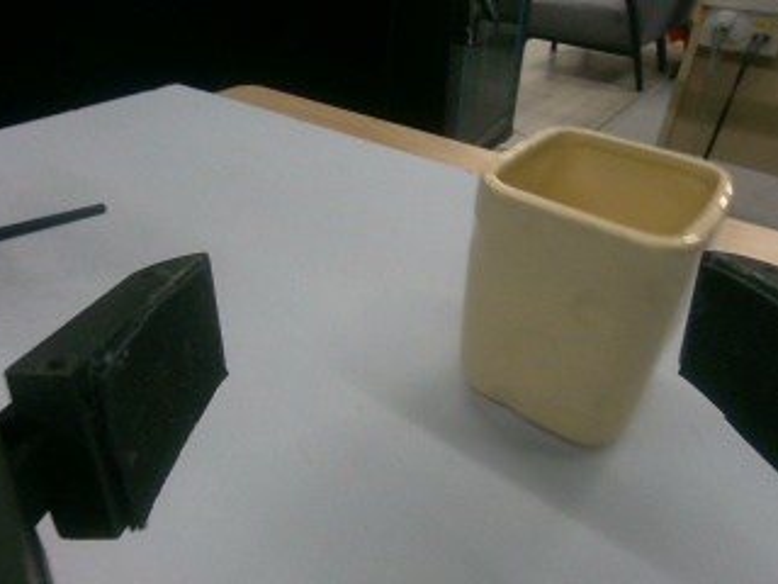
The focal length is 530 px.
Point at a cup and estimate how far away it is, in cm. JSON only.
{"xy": [550, 334], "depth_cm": 20.5}
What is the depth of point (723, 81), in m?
1.30
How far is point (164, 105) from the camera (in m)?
0.56
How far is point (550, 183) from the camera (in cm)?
25.3
